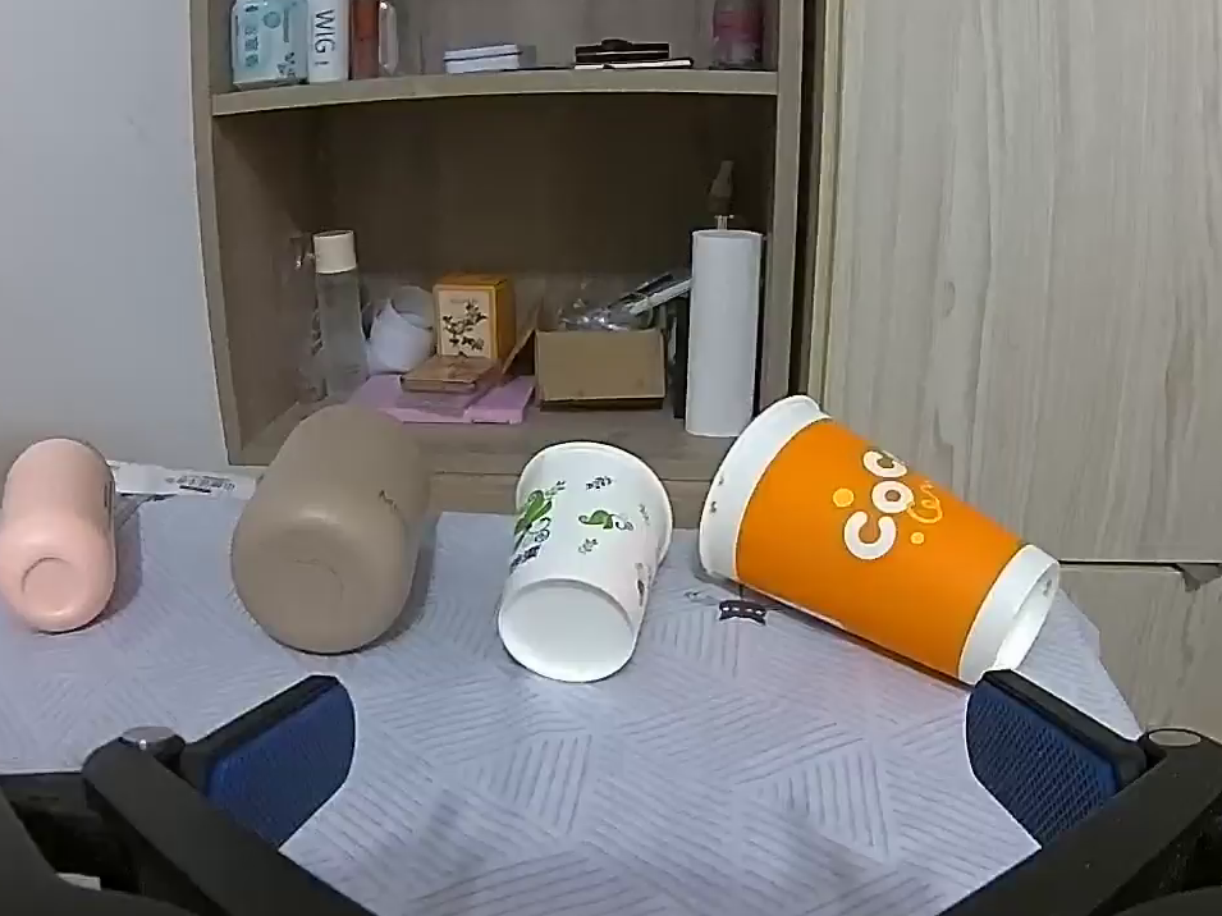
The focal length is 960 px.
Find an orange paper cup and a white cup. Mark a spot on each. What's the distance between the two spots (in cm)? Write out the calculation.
Orange paper cup: at (813, 518), depth ≈ 37.4 cm
White cup: at (593, 525), depth ≈ 36.3 cm
Gap across the image ≈ 8.6 cm
Depth gap = 37.4 - 36.3 = 1.1 cm
Straight-line distance = √(gap across the image² + depth gap²) = √(8.6² + 1.1²) = 8.7 cm
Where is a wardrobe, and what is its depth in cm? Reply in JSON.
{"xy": [1112, 224], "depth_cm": 62.1}
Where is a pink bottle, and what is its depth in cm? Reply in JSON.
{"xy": [53, 553], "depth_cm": 34.6}
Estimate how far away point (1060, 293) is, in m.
0.65
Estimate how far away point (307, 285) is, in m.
0.91
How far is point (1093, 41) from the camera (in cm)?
57.2
